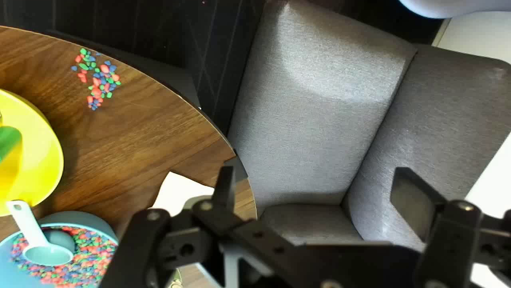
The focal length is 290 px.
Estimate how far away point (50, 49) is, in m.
0.357
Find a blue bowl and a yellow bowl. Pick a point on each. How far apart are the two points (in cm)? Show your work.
Blue bowl: pixel (93, 223), depth ≈ 43.1 cm
Yellow bowl: pixel (32, 164), depth ≈ 40.7 cm
Gap across the image ≈ 11.2 cm
Depth gap = 43.1 - 40.7 = 2.4 cm
Straight-line distance = sqrt(gap across the image^2 + depth gap^2) = sqrt(11.2^2 + 2.4^2) = 11.5 cm
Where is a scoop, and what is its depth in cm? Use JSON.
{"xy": [48, 250], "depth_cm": 42.1}
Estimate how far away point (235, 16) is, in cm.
122.4
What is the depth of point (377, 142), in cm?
138.0
